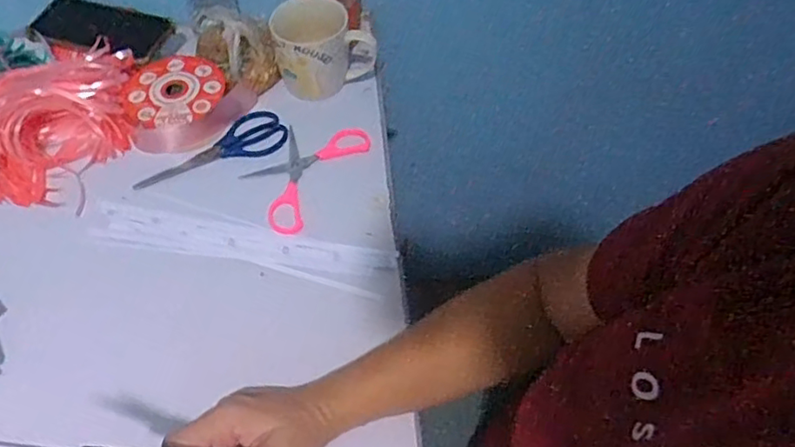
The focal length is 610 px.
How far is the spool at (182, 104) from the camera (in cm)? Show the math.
Edges: (122, 98), (257, 98)
True size across the view ~ 15.1 cm
Apparent size = 257 - 122 = 135 px
Distance = focal length * true size / apparent size = 610 * 15.1 / 135 = 68.2 cm
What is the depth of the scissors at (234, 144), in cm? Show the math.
Edges: (136, 183), (285, 143)
True size across the view ~ 16.8 cm
Apparent size = sqrt((285 - 136)**2 + (183 - 143)**2) = 154 px
Distance = focal length * true size / apparent size = 610 * 16.8 / 154 = 66.5 cm
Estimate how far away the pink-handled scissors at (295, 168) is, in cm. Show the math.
Edges: (366, 132), (271, 229)
True size across the view ~ 14.4 cm
Apparent size = sqrt((366 - 271)**2 + (229 - 132)**2) = 136 px
Distance = focal length * true size / apparent size = 610 * 14.4 / 136 = 64.6 cm
